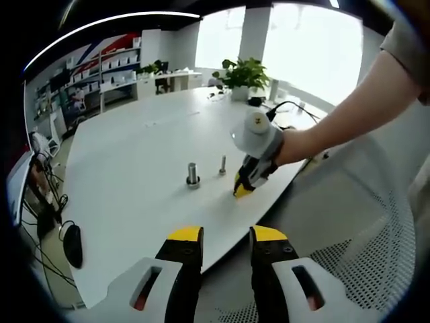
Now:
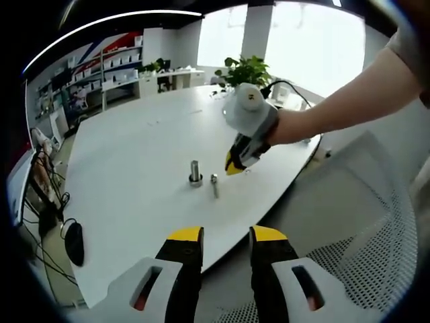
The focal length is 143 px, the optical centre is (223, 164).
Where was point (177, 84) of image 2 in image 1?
[174, 86]
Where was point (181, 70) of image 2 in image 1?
[179, 72]
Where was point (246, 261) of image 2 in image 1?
[246, 261]
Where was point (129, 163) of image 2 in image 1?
[127, 165]
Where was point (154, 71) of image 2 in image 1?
[152, 73]
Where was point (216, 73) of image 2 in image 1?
[214, 74]
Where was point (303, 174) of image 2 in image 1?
[301, 175]
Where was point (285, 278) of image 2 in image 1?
on the gripper
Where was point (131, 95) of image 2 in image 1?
[129, 96]
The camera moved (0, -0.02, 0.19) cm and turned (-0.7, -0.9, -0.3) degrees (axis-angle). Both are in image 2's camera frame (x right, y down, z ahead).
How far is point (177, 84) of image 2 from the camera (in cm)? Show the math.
In image 1: (174, 86)
Lens distortion: too large to triangulate
Depth ≈ 308.9 cm
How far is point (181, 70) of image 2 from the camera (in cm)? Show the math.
In image 1: (179, 72)
Lens distortion: too large to triangulate
Depth ≈ 285.3 cm
